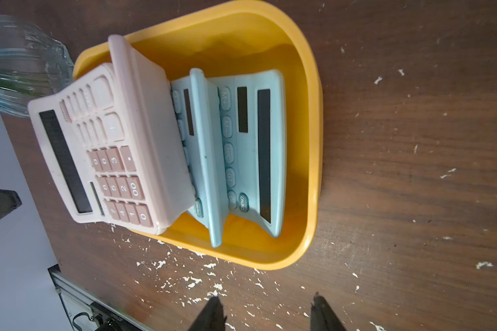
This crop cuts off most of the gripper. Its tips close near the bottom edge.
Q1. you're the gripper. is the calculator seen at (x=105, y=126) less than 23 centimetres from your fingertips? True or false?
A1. true

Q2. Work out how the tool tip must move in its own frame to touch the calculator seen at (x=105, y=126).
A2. left 11.2 centimetres / up 5.6 centimetres / forward 9.0 centimetres

